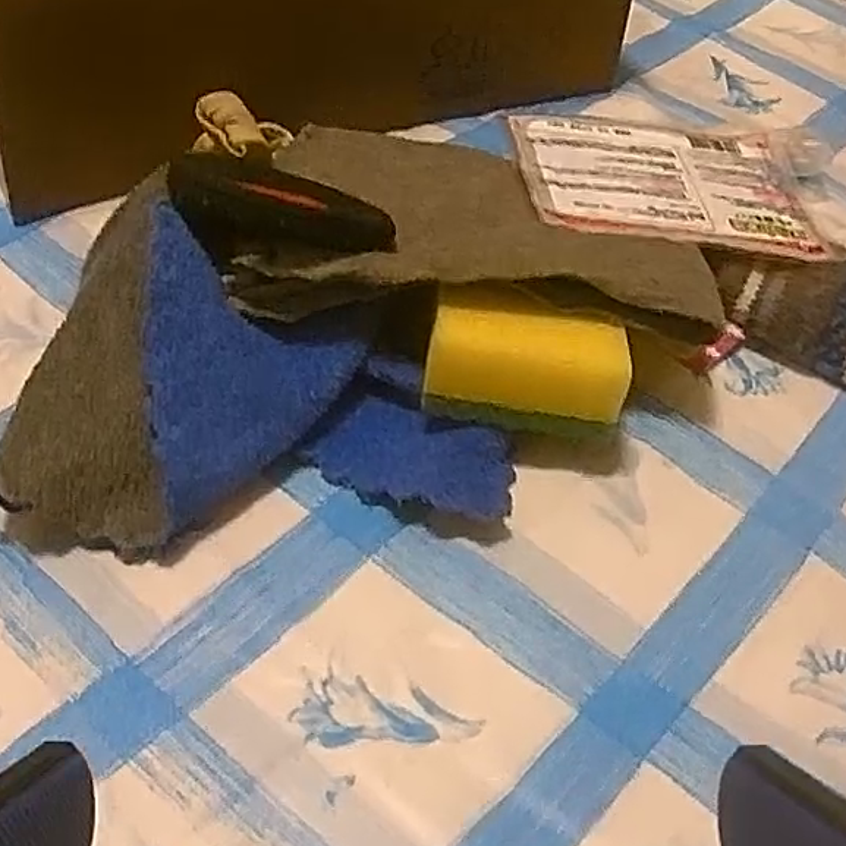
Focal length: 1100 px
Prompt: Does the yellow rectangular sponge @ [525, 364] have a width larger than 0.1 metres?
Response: no

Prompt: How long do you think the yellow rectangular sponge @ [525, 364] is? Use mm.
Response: I'd say 73 millimetres.

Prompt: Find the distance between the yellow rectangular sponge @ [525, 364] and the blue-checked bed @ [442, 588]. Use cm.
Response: It's about 8.2 centimetres.

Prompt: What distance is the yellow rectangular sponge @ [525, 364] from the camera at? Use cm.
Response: Depth: 37.5 centimetres.

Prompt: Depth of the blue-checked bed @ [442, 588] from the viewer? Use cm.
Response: I'd estimate 36.5 centimetres.

